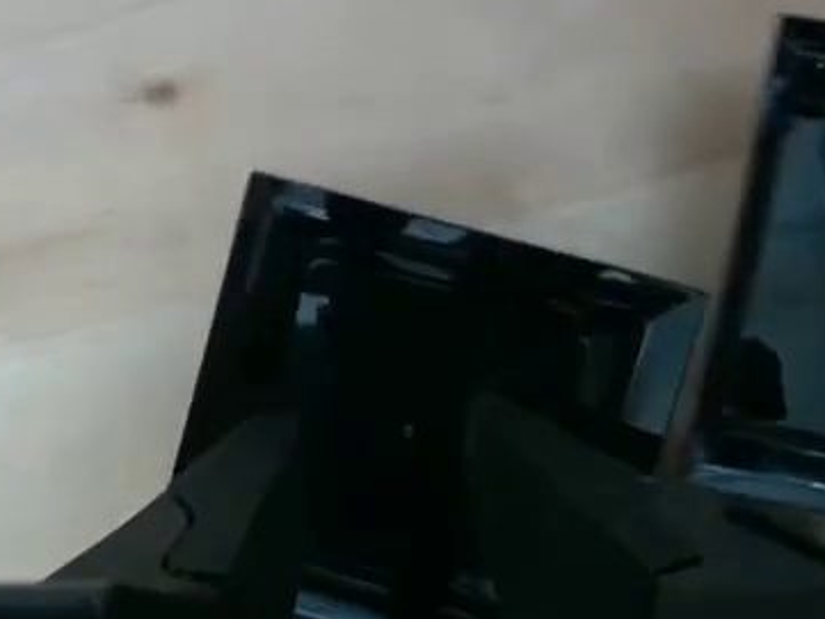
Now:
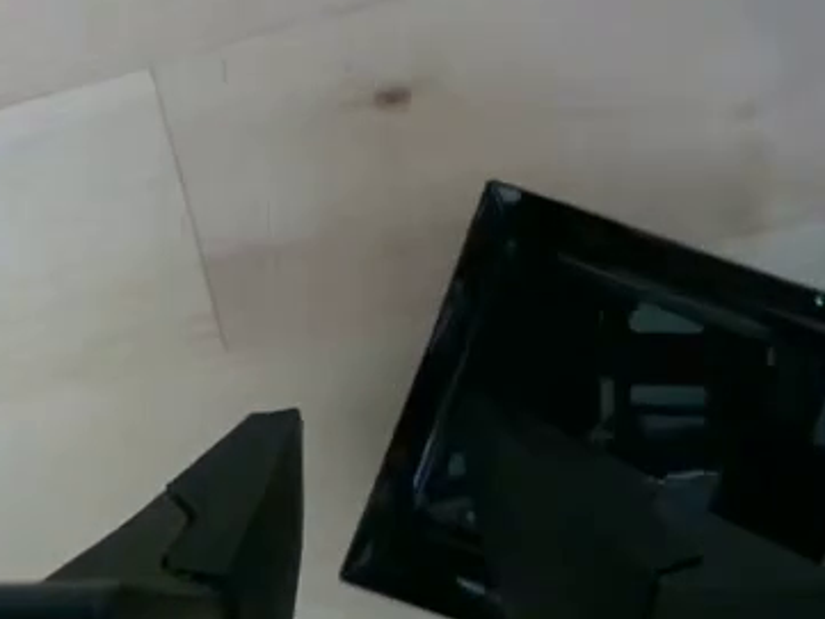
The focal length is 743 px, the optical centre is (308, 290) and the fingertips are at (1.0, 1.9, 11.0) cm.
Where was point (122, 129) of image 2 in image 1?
out of view
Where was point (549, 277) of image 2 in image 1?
[327, 261]
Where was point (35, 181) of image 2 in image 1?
out of view
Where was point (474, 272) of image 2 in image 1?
[249, 259]
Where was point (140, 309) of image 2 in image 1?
out of view
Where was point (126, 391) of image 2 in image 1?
out of view
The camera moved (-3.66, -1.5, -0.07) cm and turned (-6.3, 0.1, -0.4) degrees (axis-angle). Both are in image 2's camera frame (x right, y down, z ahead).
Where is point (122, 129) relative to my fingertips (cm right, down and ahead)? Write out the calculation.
Same point in image 1: out of view, so can't triangulate
Depth ≈ 12.1 cm
Right of the camera = (x - centre x) · depth / focal length = (122 - 308) · 12.1 / 743 = -3.0 cm
Down from the camera = (y - centre y) · depth / focal length = (129 - 290) · 12.1 / 743 = -2.6 cm
Offset = (right, down, depth) - fingertips = (-3.0, -2.6, 12.1) - (1.0, 1.9, 11.0) = (-4.0, -4.5, 1.1) cm
Would the fingertips close on that exact spot? no
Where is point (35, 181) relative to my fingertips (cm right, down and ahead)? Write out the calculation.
Same point in image 1: out of view, so can't triangulate
Depth ≈ 12.4 cm
Right of the camera = (x - centre x) · depth / focal length = (35 - 308) · 12.4 / 743 = -4.6 cm
Down from the camera = (y - centre y) · depth / focal length = (181 - 290) · 12.4 / 743 = -1.8 cm
Offset = (right, down, depth) - fingertips = (-4.6, -1.8, 12.4) - (1.0, 1.9, 11.0) = (-5.6, -3.7, 1.4) cm
Would the fingertips close on that exact spot? no
